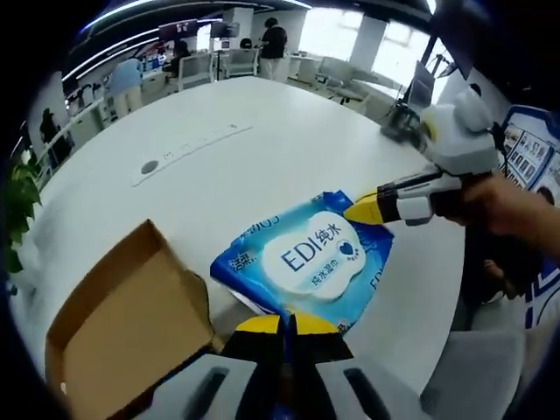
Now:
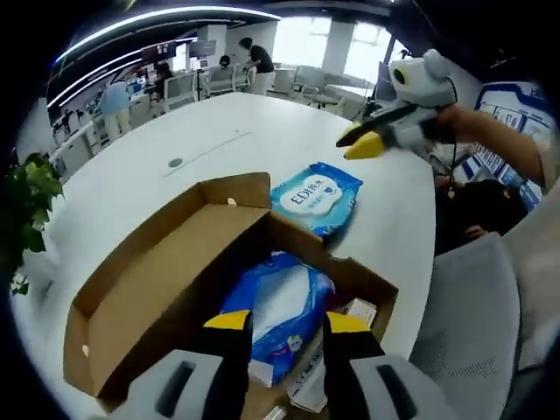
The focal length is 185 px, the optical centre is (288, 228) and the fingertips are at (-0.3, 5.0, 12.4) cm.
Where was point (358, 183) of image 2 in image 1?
[389, 241]
